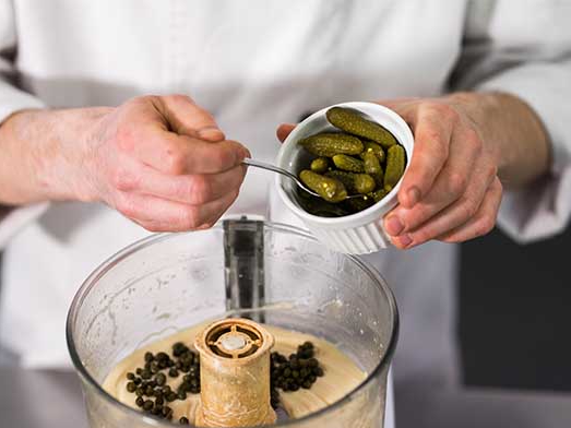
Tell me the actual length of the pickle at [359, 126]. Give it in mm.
47 millimeters
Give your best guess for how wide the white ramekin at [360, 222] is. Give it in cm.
9 centimeters
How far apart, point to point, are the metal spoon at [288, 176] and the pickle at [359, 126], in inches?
2 inches
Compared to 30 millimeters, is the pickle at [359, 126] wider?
No
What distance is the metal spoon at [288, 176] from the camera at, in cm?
80 centimeters
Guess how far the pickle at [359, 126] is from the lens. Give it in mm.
810 millimeters
